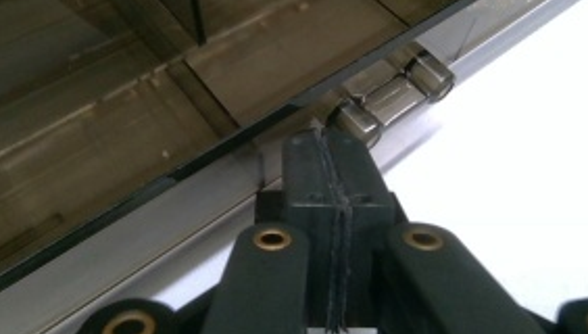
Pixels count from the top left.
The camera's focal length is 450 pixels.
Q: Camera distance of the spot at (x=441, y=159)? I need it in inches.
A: 5.0 inches
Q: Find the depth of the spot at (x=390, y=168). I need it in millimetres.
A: 119 millimetres
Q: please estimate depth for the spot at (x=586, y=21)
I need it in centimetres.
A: 15.6 centimetres
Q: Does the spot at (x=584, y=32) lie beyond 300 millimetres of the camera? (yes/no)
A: No
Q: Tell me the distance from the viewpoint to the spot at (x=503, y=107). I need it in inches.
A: 5.4 inches
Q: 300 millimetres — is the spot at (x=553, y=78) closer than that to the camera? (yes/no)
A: Yes
